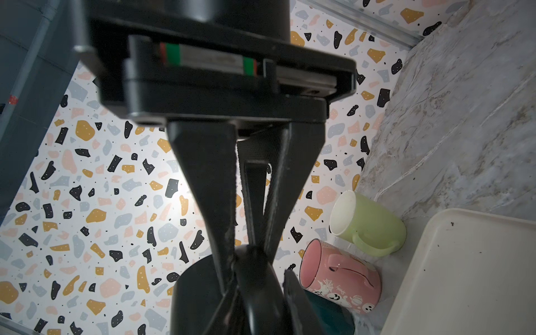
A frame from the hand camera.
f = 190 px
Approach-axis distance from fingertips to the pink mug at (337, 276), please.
Approximately 144 millimeters
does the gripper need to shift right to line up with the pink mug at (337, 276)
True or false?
True
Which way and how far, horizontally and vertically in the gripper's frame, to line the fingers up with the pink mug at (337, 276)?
123 millimeters right; 188 millimeters down
